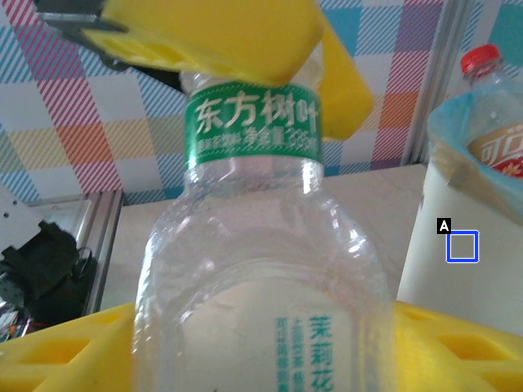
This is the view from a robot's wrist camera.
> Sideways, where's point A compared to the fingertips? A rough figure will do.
14 centimetres right
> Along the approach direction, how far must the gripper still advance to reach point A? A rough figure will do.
around 11 centimetres
